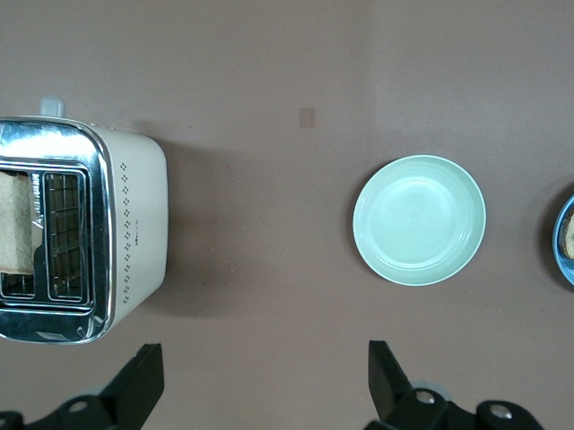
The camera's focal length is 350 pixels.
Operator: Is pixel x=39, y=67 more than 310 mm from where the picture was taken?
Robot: Yep
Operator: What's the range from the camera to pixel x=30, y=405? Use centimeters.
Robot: Estimated at 59.6 cm.
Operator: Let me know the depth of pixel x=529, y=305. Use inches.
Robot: Its depth is about 22.0 in.
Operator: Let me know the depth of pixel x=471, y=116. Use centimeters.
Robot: The camera is 51.8 cm from pixel x=471, y=116.
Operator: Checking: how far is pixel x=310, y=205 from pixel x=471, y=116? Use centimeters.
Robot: ~27.5 cm
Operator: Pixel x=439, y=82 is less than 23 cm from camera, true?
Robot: Nope
